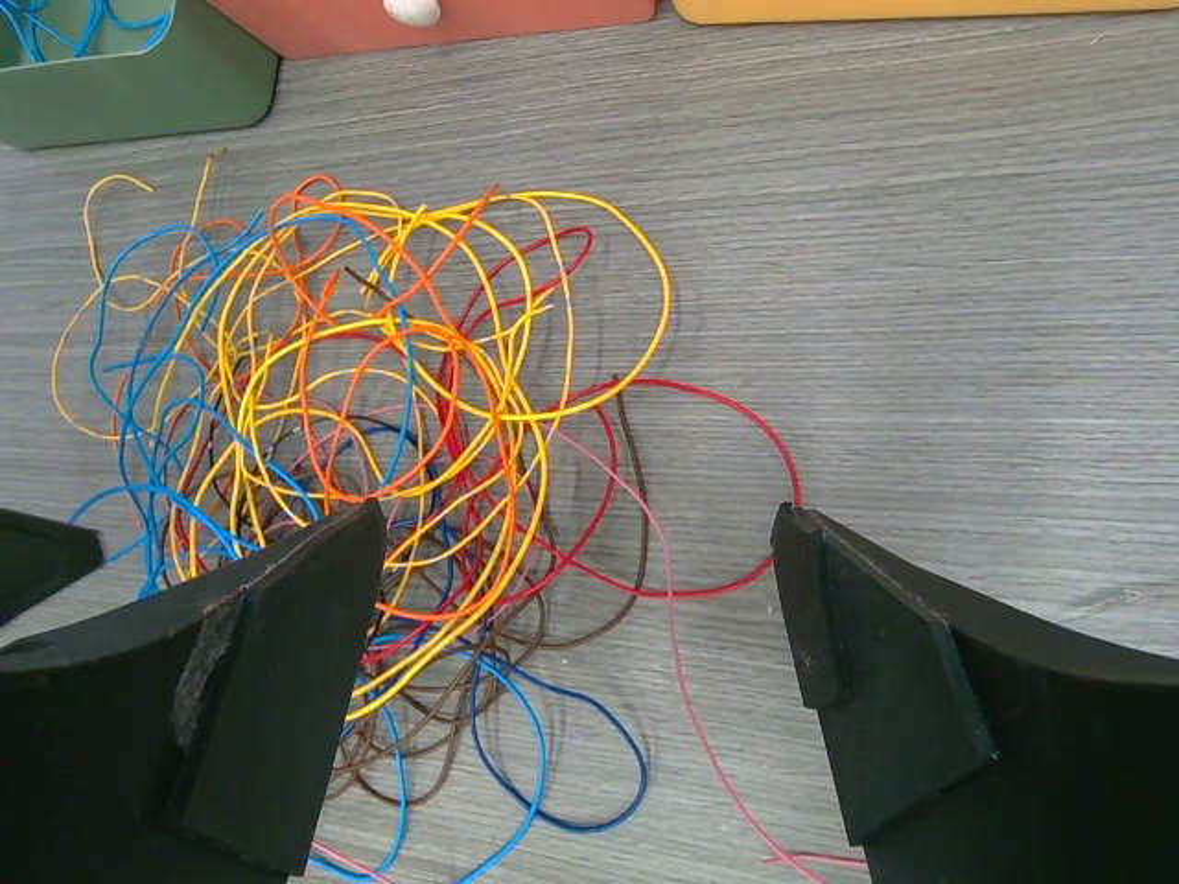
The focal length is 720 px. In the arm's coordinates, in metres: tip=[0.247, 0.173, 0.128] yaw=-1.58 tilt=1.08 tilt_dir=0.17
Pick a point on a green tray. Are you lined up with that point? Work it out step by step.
Green tray: at (207, 78)
Going straight down, the gripper lands at: (690, 546)
Offset right in the picture ≈ -0.196 m
Offset up in the picture ≈ 0.199 m
Picture right, in the arm's axes = (cos(yaw), sin(yaw)) = (cos(-1.58), sin(-1.58)) = (-0.009, -1.000)
Picture up, in the arm's axes = (-sin(yaw), cos(yaw)) = (1.000, -0.009)
Move = offset right × picture right + offset up × picture up = -0.196 × (-0.009, -1.000) + 0.199 × (1.000, -0.009) = (0.201, 0.194) m
Goal = tip + move = (0.247, 0.173) + (0.201, 0.194) = (0.448, 0.367) m
Length of the move = √(0.201² + 0.194²) = 0.279 m
Lined up (within 0.02 m)? 0.279 ≥ 0.02, so no
